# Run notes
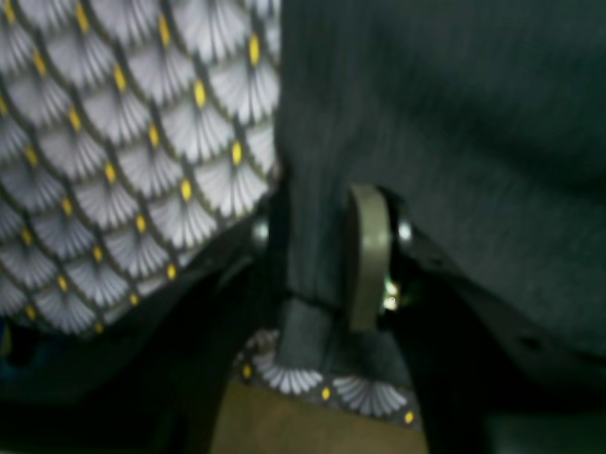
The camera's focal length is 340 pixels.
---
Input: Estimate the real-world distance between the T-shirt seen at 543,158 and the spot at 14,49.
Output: Somewhere around 8.9 in.
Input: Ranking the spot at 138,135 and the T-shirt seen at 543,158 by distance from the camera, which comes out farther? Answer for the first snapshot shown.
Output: I'd go with the spot at 138,135.
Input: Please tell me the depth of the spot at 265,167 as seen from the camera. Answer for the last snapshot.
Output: The spot at 265,167 sits about 5.8 in away.
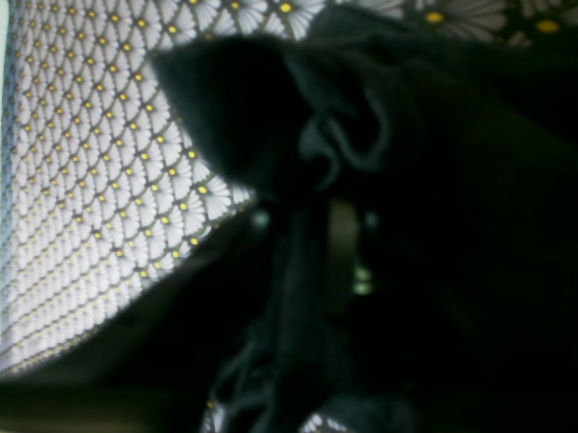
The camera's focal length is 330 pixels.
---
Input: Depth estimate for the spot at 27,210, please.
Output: It's roughly 16.4 in from the lens.
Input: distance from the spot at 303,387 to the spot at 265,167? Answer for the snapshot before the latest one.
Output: I'd say 4.1 in.
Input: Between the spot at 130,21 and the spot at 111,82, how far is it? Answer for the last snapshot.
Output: About 1.9 in, straight-line.
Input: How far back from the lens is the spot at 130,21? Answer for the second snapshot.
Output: 9.3 in from the camera.
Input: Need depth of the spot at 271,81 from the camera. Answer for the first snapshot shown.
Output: 5.5 in or so.
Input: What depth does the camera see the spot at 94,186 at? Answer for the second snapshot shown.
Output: Its depth is about 11.6 in.
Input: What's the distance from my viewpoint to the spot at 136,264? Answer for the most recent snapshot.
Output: I'd say 10.4 in.
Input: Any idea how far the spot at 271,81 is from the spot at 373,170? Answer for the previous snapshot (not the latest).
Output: Somewhere around 2.1 in.
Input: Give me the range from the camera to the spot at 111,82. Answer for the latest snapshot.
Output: The spot at 111,82 sits about 10.2 in away.
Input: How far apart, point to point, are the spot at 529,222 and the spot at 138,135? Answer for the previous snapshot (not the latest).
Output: Looks like 6.6 in.
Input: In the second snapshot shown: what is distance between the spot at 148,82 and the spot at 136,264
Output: The distance is about 5.4 in.
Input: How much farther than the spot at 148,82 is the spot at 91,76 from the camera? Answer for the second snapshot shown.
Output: My estimate is 1.9 in.
